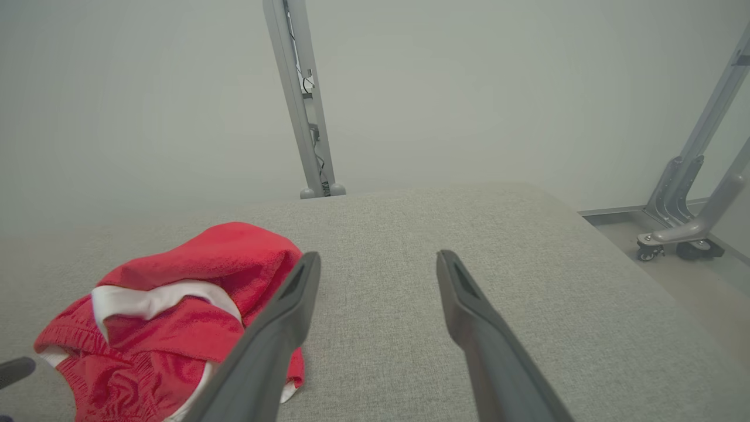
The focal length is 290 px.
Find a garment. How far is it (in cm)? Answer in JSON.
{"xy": [139, 341], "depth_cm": 17.1}
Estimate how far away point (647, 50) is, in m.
0.597
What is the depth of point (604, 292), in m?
0.261
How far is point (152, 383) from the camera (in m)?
0.165
